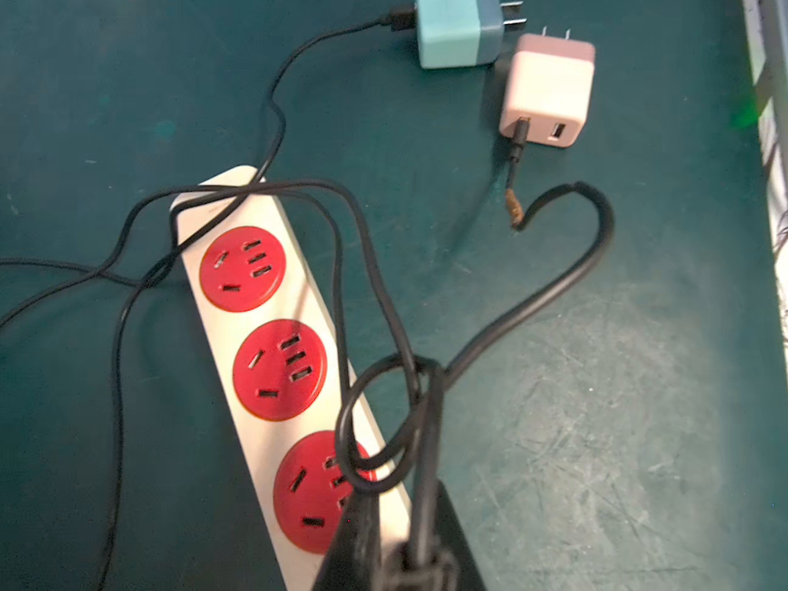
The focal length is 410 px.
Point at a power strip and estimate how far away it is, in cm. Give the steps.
Position in the image: (279, 370)
Opposite edges: (230, 408), (338, 374)
Size in pixels = √((338 - 230)² + (408 - 374)²) = 113 px
Actual size ≈ 4.3 cm
Depth = focal length · actual size / size in pixels = 410 · 4.3 / 113 = 15.6 cm
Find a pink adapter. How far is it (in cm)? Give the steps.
Position in the image: (550, 90)
Opposite edges: (506, 83), (590, 97)
Size in pixels = √((590 - 506)² + (97 - 83)²) = 85 px
Actual size ≈ 4.0 cm
Depth = focal length · actual size / size in pixels = 410 · 4.0 / 85 = 19.3 cm
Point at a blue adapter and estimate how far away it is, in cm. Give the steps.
Position in the image: (453, 26)
Opposite edges: (416, 25), (504, 18)
Size in pixels = √((504 - 416)² + (25 - 18)²) = 88 px
Actual size ≈ 4.6 cm
Depth = focal length · actual size / size in pixels = 410 · 4.6 / 88 = 21.4 cm
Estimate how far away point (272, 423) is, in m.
0.152
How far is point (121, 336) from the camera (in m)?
0.192
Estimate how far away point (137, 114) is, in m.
0.230
